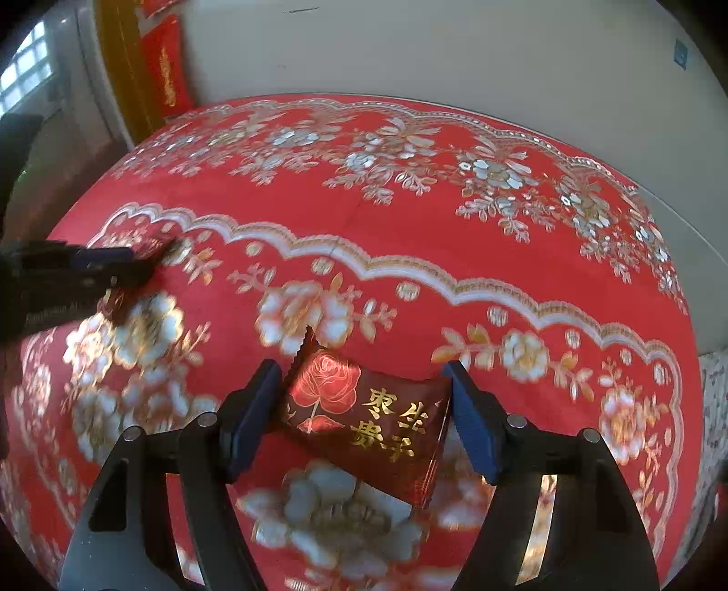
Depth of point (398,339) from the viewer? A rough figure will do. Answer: Looks like 14 cm.
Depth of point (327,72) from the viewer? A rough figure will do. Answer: Looks like 33 cm.
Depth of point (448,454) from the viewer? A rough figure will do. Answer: Looks like 11 cm.
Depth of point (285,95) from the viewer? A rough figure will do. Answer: Looks like 38 cm.
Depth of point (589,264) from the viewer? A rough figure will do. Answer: Looks like 16 cm.
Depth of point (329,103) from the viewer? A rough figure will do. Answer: Looks like 34 cm.
